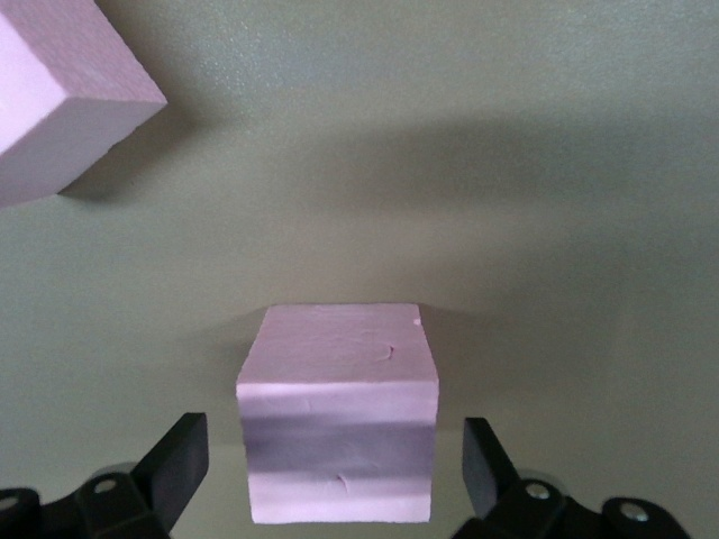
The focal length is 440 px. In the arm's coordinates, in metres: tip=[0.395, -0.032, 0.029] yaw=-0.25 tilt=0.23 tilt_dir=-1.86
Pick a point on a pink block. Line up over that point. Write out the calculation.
Pink block: at (338, 384)
Spot straight below the gripper: (335, 438)
Gap right in the picture ≈ 0.003 m
Gap up in the picture ≈ 0.036 m
Picture right, in the arm's axes = (cos(yaw), sin(yaw)) = (cos(-0.25), sin(-0.25)) = (0.969, -0.247)
Picture up, in the arm's axes = (-sin(yaw), cos(yaw)) = (0.247, 0.969)
Move = gap right × picture right + gap up × picture up = 0.003 × (0.969, -0.247) + 0.036 × (0.247, 0.969) = (0.012, 0.034) m
Goal = tip + move = (0.395, -0.032) + (0.012, 0.034) = (0.407, 0.002) m
Distance to move = √(0.012² + 0.034²) = 0.036 m
Already lined up (within 0.02 m)? 0.036 ≥ 0.02, so no
